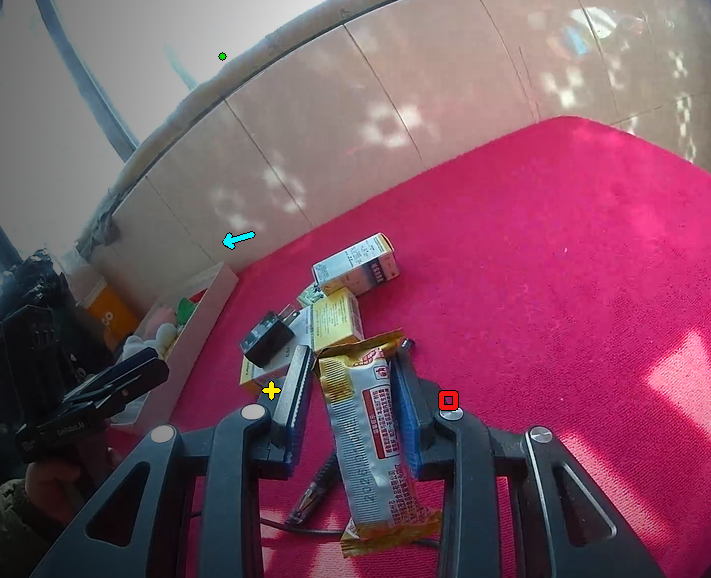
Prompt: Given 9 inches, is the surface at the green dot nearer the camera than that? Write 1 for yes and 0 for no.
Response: 0

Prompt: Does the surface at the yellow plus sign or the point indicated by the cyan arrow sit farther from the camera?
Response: the point indicated by the cyan arrow

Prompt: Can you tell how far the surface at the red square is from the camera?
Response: roughly 6.4 inches

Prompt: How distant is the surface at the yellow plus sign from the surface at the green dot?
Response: roughly 27.5 inches

